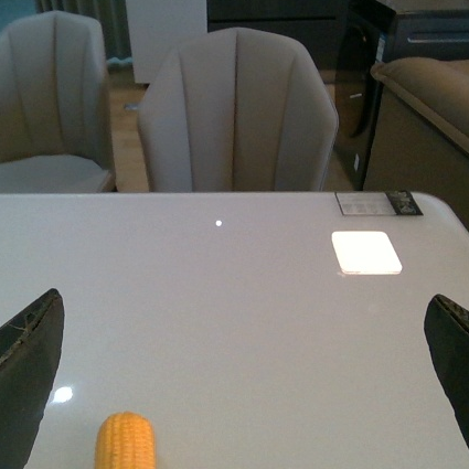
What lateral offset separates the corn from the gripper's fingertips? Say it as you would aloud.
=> Left by eight centimetres
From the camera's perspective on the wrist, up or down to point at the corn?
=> Down
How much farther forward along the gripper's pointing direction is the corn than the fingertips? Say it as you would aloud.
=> Fourteen centimetres
